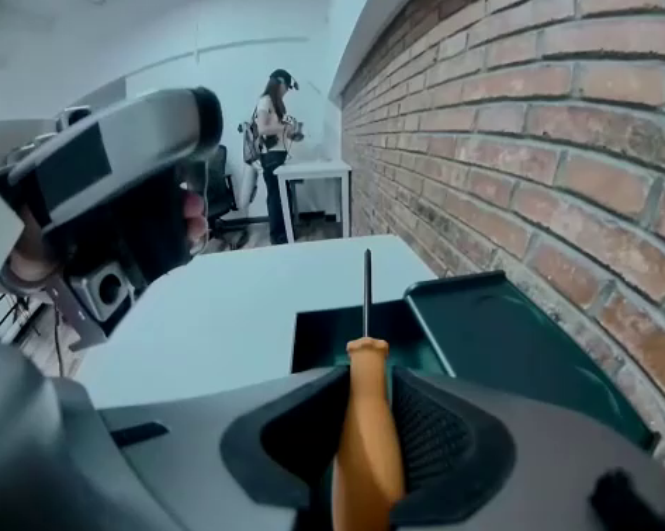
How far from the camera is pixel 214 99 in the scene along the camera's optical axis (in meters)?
0.064

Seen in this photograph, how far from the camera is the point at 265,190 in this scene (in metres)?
2.499

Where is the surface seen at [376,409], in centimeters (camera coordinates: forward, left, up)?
(8.6, -1.8, -6.7)

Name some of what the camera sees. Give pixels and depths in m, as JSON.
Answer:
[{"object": "screwdriver", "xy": [367, 446], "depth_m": 0.072}, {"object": "dark open container", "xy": [508, 340], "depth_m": 0.147}]

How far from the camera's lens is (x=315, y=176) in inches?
66.60

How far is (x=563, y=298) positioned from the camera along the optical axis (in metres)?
0.174

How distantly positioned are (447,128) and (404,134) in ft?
0.869

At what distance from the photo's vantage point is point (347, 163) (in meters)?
1.860

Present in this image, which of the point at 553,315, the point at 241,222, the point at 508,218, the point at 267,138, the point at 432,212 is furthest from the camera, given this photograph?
the point at 241,222

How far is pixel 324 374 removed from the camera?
0.095m

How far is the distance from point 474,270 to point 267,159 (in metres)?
1.977

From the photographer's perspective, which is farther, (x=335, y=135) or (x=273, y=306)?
(x=335, y=135)

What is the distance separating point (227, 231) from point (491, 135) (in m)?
2.948

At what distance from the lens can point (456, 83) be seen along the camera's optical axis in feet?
1.029

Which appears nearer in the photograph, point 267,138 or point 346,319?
point 346,319

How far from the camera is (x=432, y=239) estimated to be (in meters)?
0.519

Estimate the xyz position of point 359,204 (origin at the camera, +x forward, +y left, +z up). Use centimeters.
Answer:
(150.7, -18.8, 44.8)

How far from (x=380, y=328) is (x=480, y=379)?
124mm
